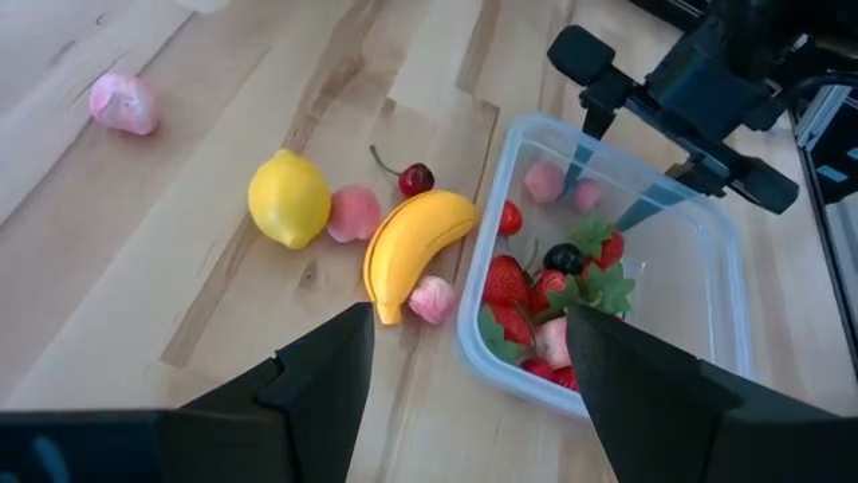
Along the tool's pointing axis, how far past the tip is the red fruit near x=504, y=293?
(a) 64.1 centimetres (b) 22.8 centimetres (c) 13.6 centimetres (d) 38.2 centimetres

c

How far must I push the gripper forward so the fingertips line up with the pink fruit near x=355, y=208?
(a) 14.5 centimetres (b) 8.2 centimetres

a

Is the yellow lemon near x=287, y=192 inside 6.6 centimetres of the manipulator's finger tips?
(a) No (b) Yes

a

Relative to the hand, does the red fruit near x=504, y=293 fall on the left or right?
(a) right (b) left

a

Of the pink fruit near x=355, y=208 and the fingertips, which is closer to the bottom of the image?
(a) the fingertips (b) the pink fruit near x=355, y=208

a

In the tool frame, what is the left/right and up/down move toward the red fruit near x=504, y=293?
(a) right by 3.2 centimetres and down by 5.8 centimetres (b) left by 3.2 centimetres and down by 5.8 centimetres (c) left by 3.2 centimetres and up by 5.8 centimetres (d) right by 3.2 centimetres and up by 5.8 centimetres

a

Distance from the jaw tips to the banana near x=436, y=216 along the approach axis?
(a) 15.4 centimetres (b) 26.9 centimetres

a

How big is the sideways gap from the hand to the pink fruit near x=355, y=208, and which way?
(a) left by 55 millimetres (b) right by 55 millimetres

a

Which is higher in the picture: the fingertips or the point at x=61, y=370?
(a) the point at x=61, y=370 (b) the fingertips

b

